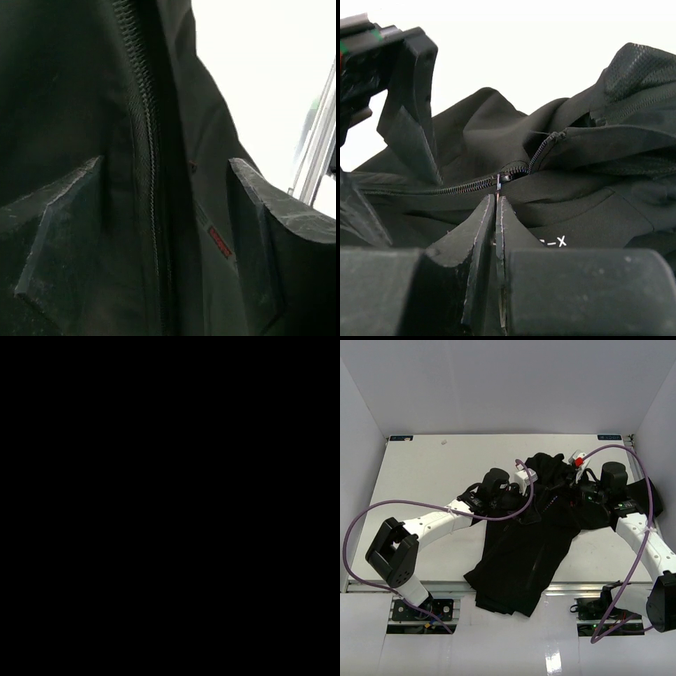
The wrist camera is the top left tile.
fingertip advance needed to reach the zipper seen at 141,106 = 0.010 meters
